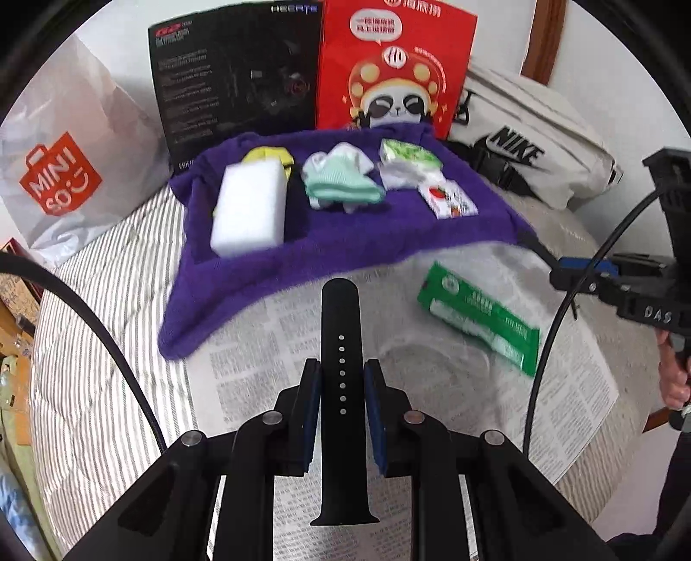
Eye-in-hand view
Q1. From the camera, how far is the black box located at (x=238, y=81)? [cm] Format: JSON
A1. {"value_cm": 22.2}

Q2. Tell me the distance from the viewpoint to the white sponge located at (x=248, y=207). [cm] Format: JSON
A2. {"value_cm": 18.1}

Q3. What distance is the green wrapper located at (x=479, y=317) from the camera at? [cm] Format: JSON
A3. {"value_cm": 19.6}

Q4. Tell me if the green tissue pack located at (x=408, y=155) is farther away than the purple towel located at (x=345, y=245). Format: JSON
A4. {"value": true}

Q5. What depth does the camera see the strawberry packet located at (x=448, y=198) at? [cm] Format: JSON
A5. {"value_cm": 26.6}

Q6. Determine the distance from the white sponge located at (x=248, y=207) to the green wrapper located at (x=479, y=317). [cm] Format: JSON
A6. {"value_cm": 20.1}

